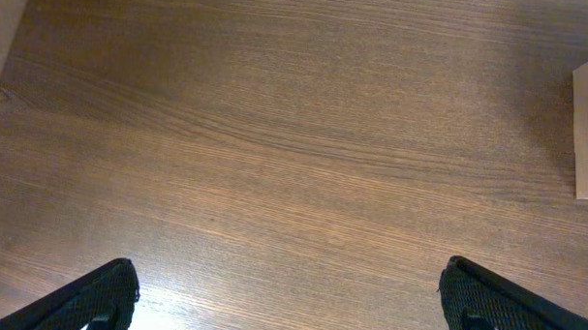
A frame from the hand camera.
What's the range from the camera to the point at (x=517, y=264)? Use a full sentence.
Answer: The distance between the camera and the point at (x=517, y=264) comes out to 30.1 cm.
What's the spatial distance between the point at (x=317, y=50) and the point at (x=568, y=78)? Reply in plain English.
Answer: Straight-line distance, the point at (x=317, y=50) to the point at (x=568, y=78): 26.7 cm.
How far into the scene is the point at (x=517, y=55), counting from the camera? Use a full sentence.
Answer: The distance between the camera and the point at (x=517, y=55) comes out to 33.7 cm.
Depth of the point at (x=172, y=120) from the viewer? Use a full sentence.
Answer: In this image, the depth of the point at (x=172, y=120) is roughly 38.2 cm.
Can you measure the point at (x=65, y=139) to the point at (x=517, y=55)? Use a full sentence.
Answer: A string stretched from the point at (x=65, y=139) to the point at (x=517, y=55) would measure 54.7 cm.
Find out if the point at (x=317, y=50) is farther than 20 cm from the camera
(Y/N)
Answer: Y
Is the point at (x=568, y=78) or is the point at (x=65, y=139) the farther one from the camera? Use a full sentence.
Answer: When the point at (x=568, y=78) and the point at (x=65, y=139) are compared by camera distance, the farther is the point at (x=65, y=139).
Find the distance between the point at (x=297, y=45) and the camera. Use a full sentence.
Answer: The estimated depth of the point at (x=297, y=45) from the camera is 37.6 cm.
